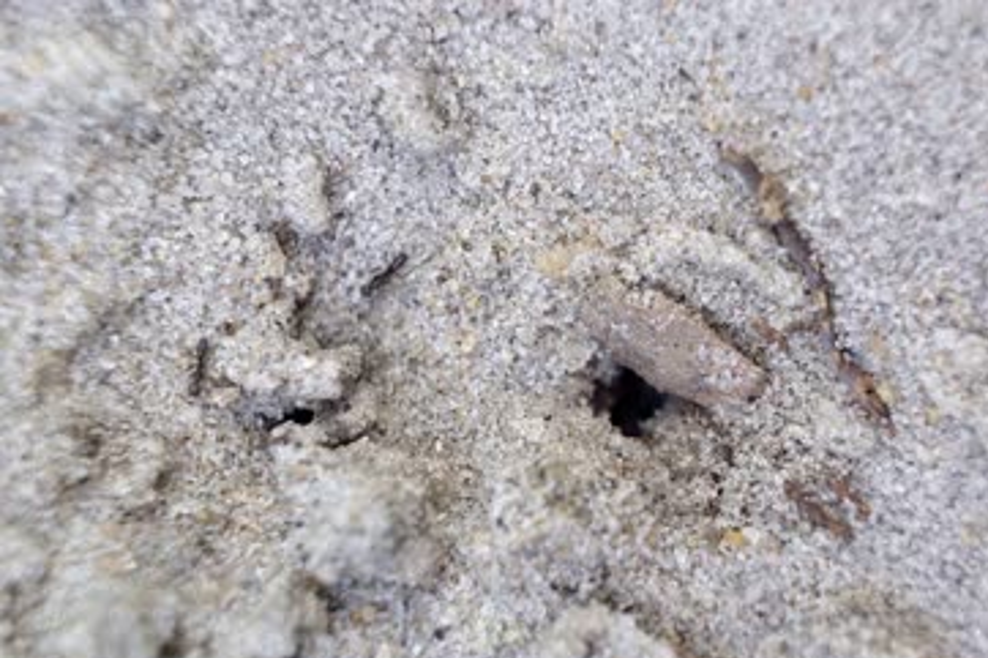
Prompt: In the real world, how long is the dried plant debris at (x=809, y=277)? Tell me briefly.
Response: I'd put the dried plant debris at (x=809, y=277) at 3.5 centimetres.

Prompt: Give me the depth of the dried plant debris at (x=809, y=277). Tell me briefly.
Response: The dried plant debris at (x=809, y=277) sits about 13.3 centimetres away.

